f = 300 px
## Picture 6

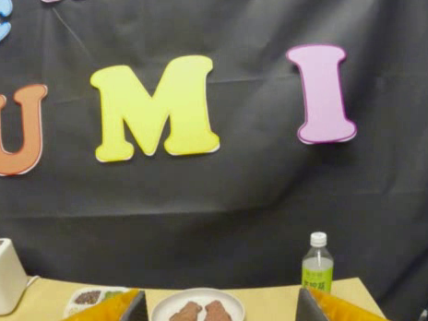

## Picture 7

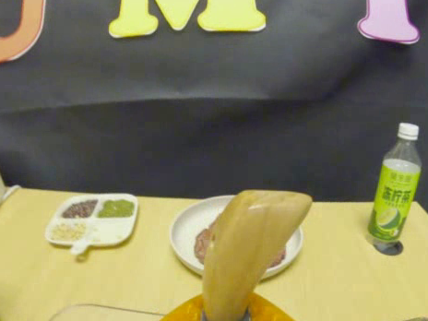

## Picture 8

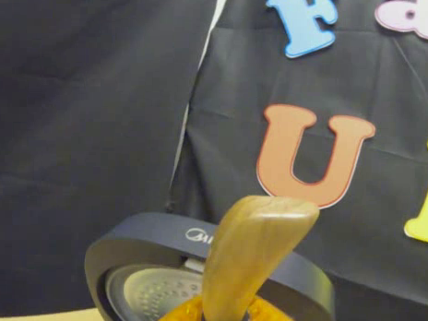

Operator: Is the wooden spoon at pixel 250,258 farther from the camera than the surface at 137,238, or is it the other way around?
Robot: The surface at 137,238
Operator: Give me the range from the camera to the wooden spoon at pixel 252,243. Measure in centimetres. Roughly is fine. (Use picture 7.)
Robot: 10 centimeters
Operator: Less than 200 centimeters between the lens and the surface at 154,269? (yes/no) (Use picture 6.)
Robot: Yes
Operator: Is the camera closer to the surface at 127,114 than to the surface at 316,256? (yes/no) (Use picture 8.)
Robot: No
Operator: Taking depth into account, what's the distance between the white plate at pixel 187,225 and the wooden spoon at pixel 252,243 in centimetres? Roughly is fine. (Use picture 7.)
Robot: 39 centimeters
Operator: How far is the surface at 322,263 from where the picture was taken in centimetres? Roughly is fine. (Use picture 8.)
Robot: 69 centimeters
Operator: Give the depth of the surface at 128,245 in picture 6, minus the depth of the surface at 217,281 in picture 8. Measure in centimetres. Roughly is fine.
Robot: 70 centimeters
